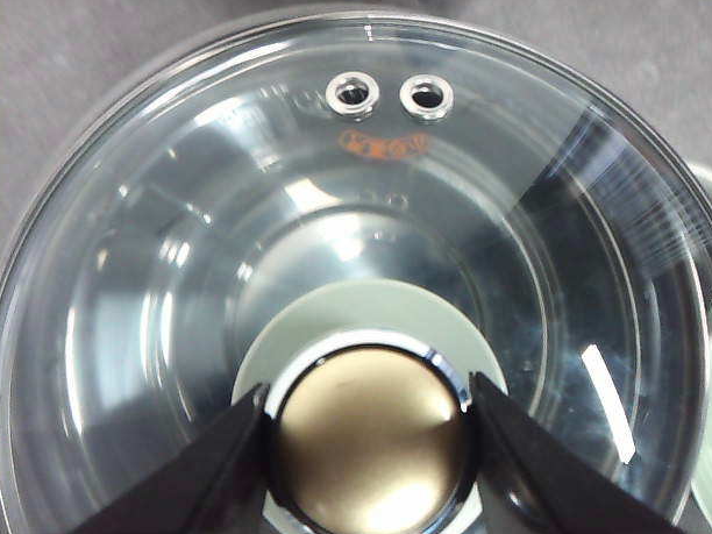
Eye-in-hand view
the spot at pixel (657, 99) camera depth	31.1 cm.
sensor-to-spot at pixel (543, 193) distance	19.9 cm.
the spot at pixel (650, 80) depth value	31.2 cm.
